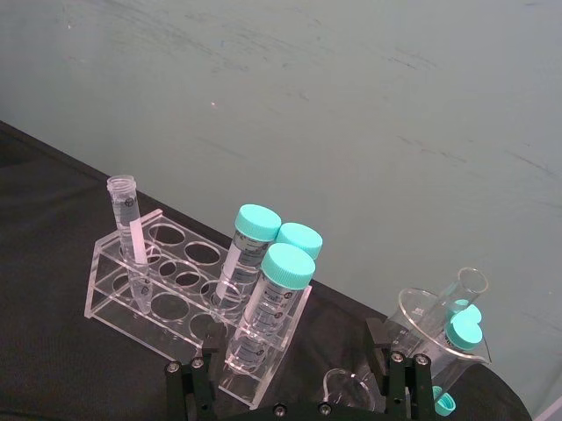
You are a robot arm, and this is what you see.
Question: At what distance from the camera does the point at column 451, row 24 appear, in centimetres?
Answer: Estimated at 57.8 centimetres.

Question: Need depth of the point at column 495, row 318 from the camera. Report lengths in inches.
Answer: The depth is 28.6 inches.

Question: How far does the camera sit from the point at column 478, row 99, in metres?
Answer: Depth: 0.603 metres.

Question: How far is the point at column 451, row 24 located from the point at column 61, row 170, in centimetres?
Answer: Close to 64.4 centimetres.

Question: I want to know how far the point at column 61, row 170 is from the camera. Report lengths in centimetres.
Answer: Roughly 43.9 centimetres from the viewpoint.

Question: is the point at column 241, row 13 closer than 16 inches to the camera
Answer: No.

